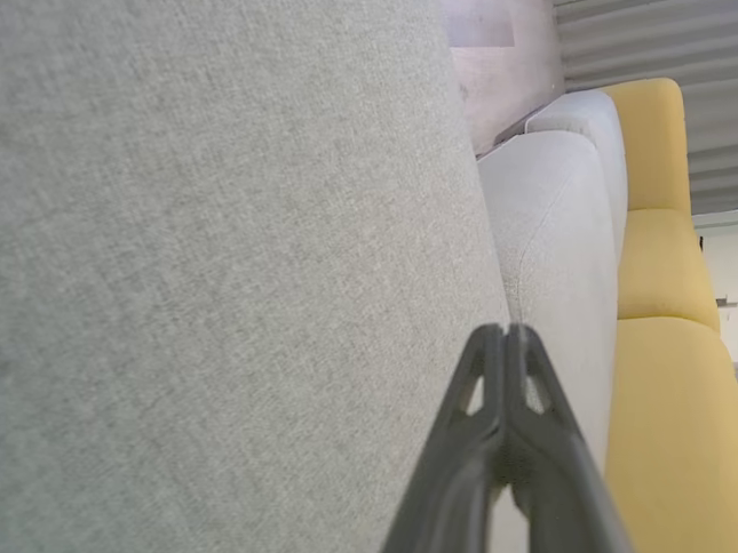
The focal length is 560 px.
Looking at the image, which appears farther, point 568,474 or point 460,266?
point 460,266

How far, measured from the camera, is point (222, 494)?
0.162m

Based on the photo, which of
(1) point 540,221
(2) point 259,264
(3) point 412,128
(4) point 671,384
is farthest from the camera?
(4) point 671,384

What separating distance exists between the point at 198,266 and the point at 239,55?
2.78 inches

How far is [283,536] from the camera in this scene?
17.9 centimetres

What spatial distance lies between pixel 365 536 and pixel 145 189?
0.144 metres

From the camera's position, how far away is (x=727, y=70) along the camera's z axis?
2888 millimetres

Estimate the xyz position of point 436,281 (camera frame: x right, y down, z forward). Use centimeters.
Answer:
(3.6, 0.3, 29.5)

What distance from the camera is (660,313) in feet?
5.220

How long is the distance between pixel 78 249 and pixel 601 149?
1.735 m

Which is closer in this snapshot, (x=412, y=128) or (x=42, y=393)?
(x=42, y=393)

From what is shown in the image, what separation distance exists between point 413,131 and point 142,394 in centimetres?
20.0

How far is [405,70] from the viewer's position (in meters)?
0.300

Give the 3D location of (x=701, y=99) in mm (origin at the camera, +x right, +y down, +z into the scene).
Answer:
(1956, -1072, 3000)

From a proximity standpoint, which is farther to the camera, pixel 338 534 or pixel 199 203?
pixel 338 534

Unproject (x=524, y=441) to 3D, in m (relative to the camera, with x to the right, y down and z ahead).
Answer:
(0.021, 0.022, 0.072)

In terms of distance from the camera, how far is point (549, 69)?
110.64 inches

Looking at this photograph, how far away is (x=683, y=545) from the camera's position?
812mm

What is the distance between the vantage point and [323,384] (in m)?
0.203

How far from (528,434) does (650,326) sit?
1.655 m

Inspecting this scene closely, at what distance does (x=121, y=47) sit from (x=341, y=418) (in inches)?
5.16

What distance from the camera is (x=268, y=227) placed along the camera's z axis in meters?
0.188

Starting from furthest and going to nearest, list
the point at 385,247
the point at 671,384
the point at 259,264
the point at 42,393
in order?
the point at 671,384
the point at 385,247
the point at 259,264
the point at 42,393
